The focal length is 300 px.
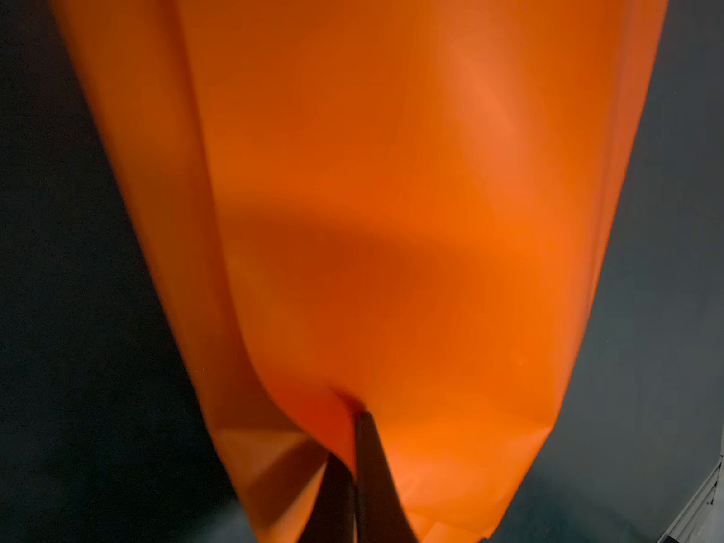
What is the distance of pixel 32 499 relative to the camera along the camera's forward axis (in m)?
0.067

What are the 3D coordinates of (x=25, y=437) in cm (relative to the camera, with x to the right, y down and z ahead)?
(-7.1, 3.3, 6.3)

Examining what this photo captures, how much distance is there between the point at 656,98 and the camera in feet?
0.547

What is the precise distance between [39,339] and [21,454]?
0.081ft

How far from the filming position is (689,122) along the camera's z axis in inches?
7.78

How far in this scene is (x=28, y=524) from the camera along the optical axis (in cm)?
6.7

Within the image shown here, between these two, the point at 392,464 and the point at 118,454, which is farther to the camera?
the point at 392,464

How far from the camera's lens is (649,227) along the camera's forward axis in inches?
7.56

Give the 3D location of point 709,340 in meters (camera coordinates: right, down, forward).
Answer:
(0.355, 0.066, 0.320)

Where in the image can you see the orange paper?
(394, 211)

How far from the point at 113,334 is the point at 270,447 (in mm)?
51

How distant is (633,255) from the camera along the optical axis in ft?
0.615

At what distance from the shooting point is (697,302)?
27.4 centimetres

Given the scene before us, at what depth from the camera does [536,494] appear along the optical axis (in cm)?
18.3

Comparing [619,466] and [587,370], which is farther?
[619,466]

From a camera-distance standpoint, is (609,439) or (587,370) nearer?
(587,370)

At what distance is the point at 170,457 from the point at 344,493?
50 millimetres
